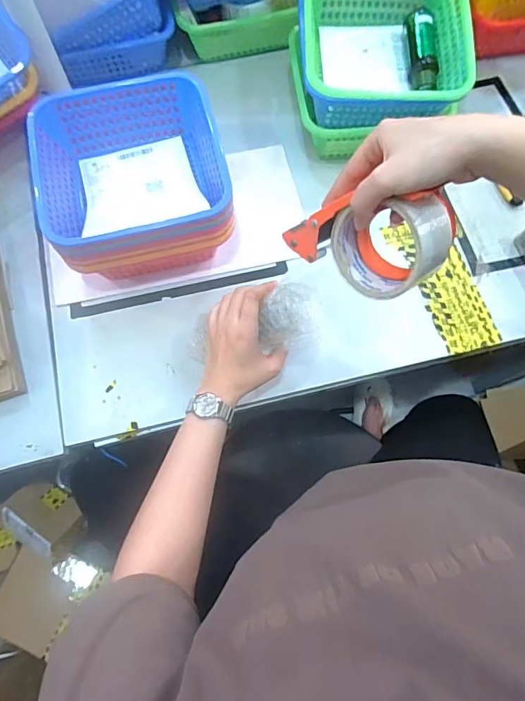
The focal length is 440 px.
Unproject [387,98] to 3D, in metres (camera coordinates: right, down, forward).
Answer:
(0.167, -0.337, 0.604)

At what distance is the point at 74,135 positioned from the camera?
594 mm

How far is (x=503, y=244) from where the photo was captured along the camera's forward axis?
0.654m

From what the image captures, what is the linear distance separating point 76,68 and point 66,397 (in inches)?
20.32

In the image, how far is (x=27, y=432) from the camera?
0.556 metres

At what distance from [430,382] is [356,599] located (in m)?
1.229

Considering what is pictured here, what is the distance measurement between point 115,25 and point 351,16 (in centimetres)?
35.2

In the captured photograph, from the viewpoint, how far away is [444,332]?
610 mm

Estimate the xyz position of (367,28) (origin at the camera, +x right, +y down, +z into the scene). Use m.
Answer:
(0.160, -0.491, 0.690)

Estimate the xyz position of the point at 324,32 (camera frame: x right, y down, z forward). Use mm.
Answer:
(96, -488, 693)

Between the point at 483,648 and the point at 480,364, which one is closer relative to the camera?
the point at 483,648

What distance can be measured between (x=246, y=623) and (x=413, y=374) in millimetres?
1203

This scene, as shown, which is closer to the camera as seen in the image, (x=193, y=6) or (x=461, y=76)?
(x=461, y=76)

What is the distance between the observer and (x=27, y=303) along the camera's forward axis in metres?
0.618

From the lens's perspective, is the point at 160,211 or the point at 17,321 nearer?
the point at 160,211

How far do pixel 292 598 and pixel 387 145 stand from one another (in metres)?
0.316

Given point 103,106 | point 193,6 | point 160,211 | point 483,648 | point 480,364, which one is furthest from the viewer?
point 480,364

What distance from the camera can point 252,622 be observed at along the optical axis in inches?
9.47

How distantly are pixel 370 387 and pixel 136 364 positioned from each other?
83.5cm

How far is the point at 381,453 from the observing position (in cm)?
66.6

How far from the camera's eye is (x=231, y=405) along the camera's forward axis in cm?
47.4

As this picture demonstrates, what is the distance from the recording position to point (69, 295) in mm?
625

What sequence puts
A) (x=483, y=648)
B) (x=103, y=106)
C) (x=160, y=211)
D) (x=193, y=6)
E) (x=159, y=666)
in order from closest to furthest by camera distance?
1. (x=483, y=648)
2. (x=159, y=666)
3. (x=160, y=211)
4. (x=103, y=106)
5. (x=193, y=6)
